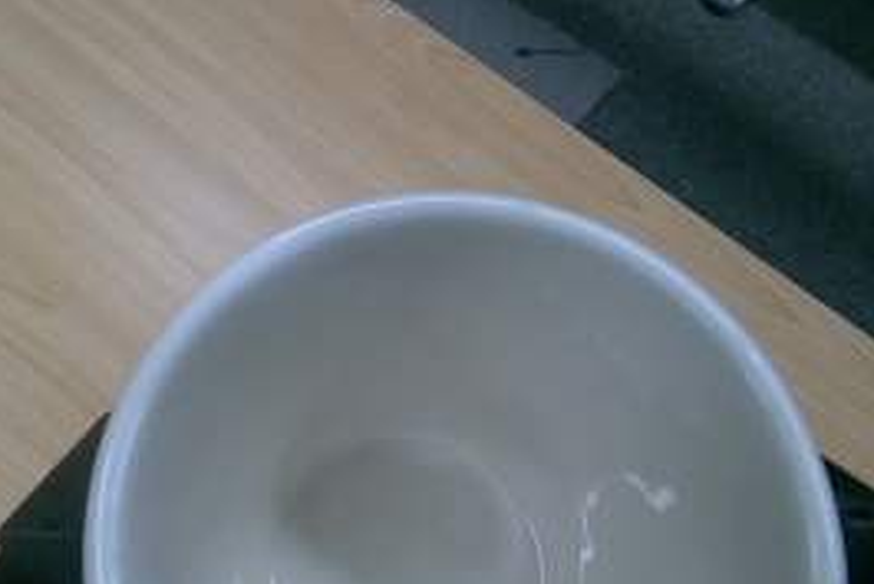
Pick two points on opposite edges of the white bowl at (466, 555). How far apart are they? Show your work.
Physical span ≈ 7.0 cm
Opposite edges: (93, 488), (826, 488)
Span in the image = 826 - 93 = 733 px
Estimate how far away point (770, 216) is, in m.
1.18
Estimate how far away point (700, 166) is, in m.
1.20
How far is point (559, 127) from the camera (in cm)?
36.8
